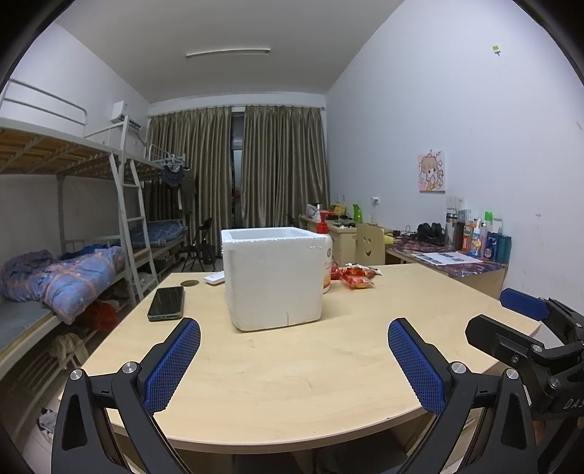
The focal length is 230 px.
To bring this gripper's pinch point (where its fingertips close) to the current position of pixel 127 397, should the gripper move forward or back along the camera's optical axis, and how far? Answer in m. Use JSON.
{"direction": "back", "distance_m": 0.084}

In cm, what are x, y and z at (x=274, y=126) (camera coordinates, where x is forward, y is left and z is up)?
(342.9, 32.9, 220.2)

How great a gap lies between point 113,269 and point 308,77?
3733 millimetres

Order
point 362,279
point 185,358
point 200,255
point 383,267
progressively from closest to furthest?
point 185,358 → point 362,279 → point 383,267 → point 200,255

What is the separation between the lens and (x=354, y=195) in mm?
2773

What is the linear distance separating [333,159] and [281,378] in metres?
3.675

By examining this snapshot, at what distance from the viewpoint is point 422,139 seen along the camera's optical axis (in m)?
1.372

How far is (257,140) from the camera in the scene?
11.242ft

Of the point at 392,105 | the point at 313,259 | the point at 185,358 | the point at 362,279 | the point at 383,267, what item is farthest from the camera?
the point at 392,105

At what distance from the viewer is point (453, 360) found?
0.829 feet

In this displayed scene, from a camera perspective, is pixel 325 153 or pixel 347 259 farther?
pixel 325 153

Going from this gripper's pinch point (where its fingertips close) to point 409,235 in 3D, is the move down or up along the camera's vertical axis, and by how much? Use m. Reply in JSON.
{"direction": "up", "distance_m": 0.166}

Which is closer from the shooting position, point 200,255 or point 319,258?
point 319,258

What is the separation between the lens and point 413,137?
1475 mm

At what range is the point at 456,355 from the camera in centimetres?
26.2

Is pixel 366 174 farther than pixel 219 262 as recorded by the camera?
No

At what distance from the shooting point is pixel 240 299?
0.348m

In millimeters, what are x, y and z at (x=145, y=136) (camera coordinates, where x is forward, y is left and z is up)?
(3016, 2709, 2147)

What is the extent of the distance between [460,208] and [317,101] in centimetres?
350.7

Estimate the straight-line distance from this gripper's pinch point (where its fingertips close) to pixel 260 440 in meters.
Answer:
0.156

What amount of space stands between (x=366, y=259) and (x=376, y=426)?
1.177m

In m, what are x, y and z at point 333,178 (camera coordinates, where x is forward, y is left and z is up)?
(3.518, -0.646, 1.239)

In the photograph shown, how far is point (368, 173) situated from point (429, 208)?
110.5 centimetres

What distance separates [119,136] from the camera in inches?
89.99

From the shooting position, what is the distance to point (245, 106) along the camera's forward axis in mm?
3280

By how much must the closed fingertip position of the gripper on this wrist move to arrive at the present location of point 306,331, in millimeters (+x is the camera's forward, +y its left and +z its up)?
(245, -23, -100)

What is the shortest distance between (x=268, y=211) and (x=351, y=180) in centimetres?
148.0
